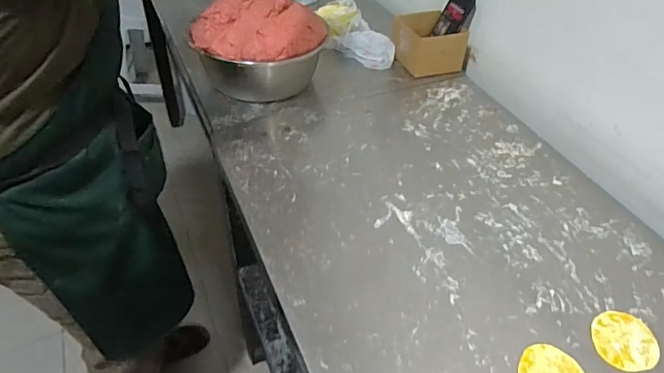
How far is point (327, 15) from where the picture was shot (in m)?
1.177

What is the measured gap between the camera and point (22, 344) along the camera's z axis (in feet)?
4.686

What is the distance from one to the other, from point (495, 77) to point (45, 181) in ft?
2.909

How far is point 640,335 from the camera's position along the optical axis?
2.088 ft

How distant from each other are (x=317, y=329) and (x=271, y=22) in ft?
1.854

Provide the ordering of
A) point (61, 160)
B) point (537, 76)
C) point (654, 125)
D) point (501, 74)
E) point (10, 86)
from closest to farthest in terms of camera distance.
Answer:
point (10, 86)
point (61, 160)
point (654, 125)
point (537, 76)
point (501, 74)

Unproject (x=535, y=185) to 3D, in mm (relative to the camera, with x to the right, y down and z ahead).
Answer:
(368, -2, 849)

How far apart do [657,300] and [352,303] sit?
440mm

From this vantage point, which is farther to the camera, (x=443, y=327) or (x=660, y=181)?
(x=660, y=181)

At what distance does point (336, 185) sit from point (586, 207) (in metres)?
0.435

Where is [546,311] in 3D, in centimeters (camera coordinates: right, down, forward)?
(29.8, 17.1, 66.2)

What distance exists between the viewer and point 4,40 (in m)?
0.561

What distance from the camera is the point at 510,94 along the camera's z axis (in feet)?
3.422

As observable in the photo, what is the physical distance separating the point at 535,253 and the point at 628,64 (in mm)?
356

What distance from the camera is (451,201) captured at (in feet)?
2.681

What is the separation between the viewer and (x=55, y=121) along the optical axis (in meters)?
0.653

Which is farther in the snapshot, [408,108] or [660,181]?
[408,108]

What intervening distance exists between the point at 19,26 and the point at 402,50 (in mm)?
772

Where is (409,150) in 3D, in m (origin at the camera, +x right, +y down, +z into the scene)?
(0.149, -0.069, 0.908)

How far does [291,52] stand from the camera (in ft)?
3.013

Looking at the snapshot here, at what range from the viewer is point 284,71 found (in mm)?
1012

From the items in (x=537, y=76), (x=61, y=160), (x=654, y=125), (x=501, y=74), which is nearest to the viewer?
(x=61, y=160)

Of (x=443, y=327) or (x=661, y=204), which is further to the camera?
(x=661, y=204)
